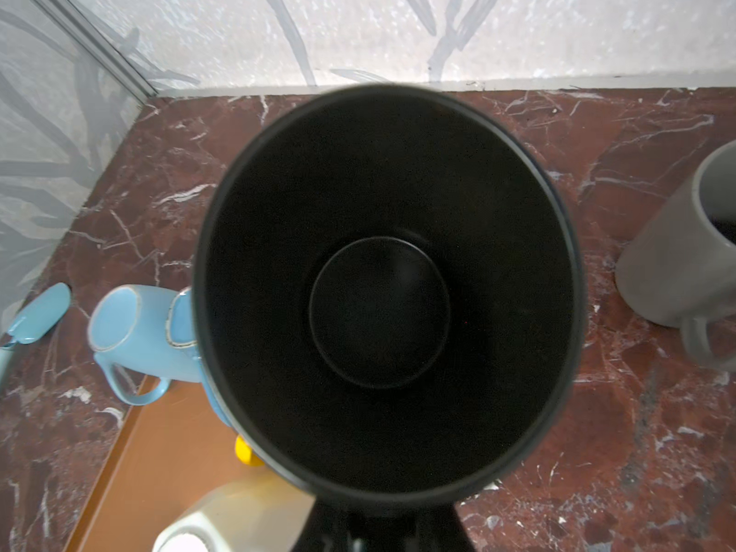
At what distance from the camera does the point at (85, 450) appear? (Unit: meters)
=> 0.371
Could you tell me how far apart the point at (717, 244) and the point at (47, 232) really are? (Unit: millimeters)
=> 859
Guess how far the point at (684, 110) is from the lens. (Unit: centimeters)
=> 30.0
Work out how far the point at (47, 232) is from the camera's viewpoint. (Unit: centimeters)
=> 56.8
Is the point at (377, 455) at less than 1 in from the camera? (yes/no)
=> No.
